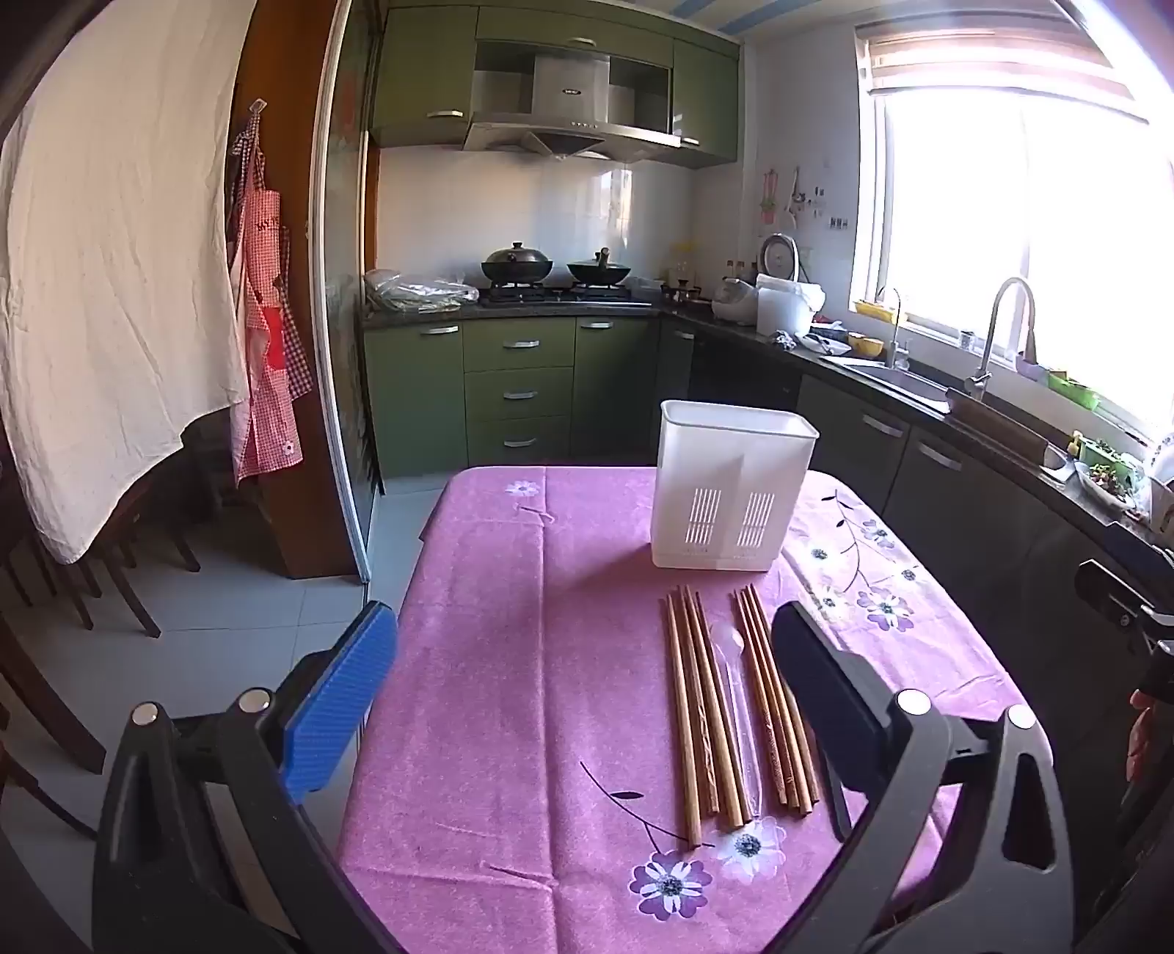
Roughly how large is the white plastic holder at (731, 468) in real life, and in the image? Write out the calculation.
Physical span ≈ 16.4 cm
Opposite edges: (727, 569), (741, 407)
Apparent span = √((741 − 727)² + (569 − 407)²) = 163 px
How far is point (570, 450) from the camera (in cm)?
211.3
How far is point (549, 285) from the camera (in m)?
2.118
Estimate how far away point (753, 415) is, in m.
0.423
